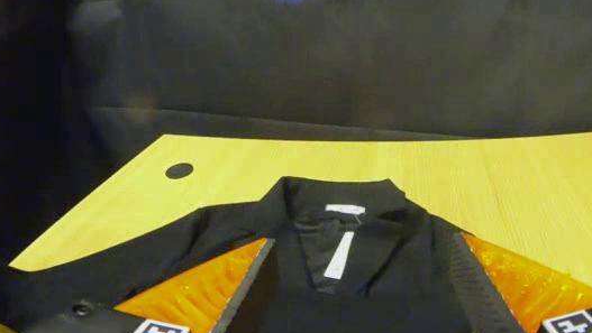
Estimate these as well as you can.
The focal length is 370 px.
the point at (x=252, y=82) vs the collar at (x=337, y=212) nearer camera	The collar at (x=337, y=212).
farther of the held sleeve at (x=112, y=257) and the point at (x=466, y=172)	The point at (x=466, y=172).
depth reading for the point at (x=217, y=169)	26.3 inches.
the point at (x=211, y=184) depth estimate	24.7 inches.
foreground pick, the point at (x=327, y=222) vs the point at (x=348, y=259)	The point at (x=348, y=259).
